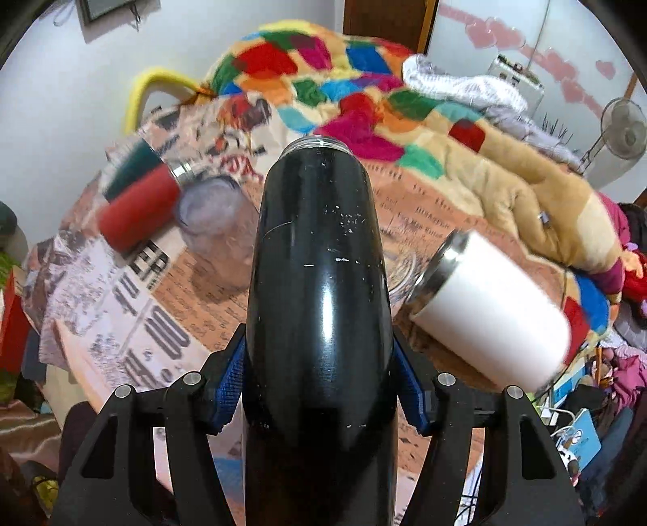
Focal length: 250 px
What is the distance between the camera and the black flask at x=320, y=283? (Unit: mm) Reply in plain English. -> The range from the camera to the black flask at x=320, y=283 is 81 mm.
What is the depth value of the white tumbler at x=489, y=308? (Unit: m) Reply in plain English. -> The white tumbler at x=489, y=308 has a depth from the camera of 0.129 m.
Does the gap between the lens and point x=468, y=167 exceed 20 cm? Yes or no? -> yes
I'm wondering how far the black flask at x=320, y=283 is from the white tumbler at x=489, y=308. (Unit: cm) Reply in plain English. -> Measured in 3D, the distance from the white tumbler at x=489, y=308 to the black flask at x=320, y=283 is 12.1 cm.
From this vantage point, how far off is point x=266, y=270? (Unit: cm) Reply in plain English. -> The depth of point x=266, y=270 is 9.0 cm.
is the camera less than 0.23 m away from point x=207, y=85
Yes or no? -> no
